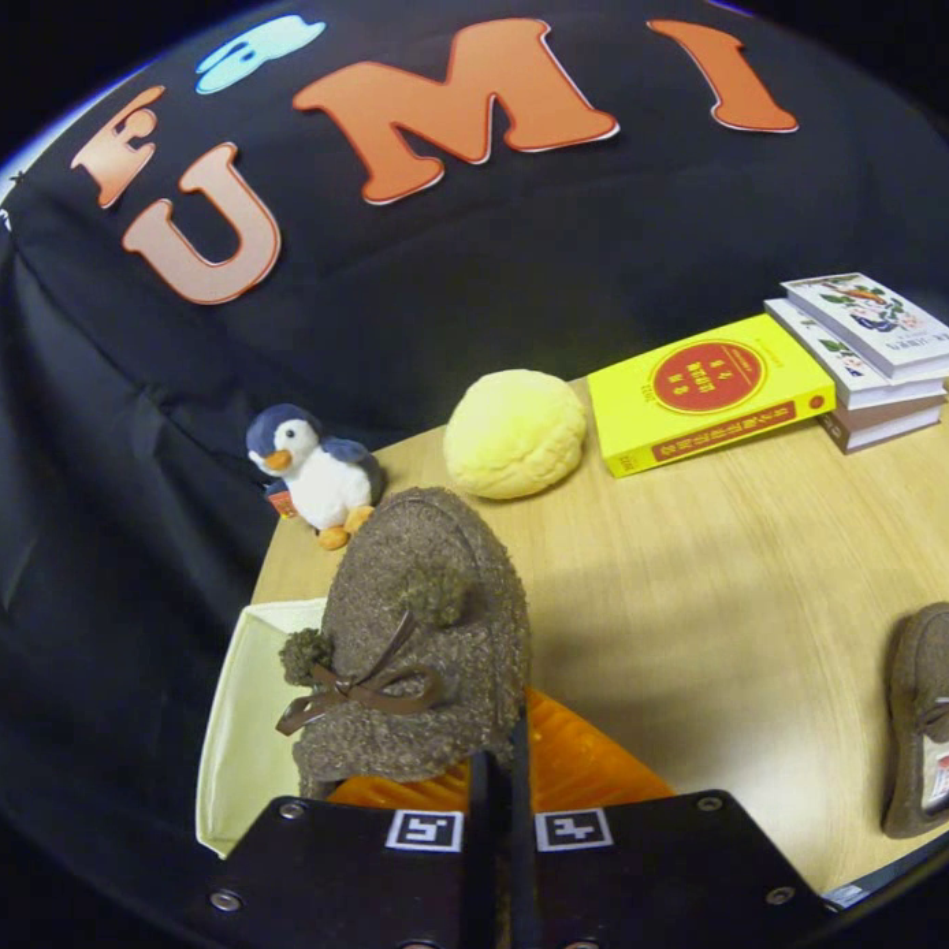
(1) Does the round yellow cushion at (x=517, y=428) have a width above 6.9 cm? Format: JSON
Solution: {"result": true}
(2) Judging by the photo, is the plush penguin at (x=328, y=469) more to the left or more to the right than the round yellow cushion at (x=517, y=428)? Format: JSON
Solution: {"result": "left"}
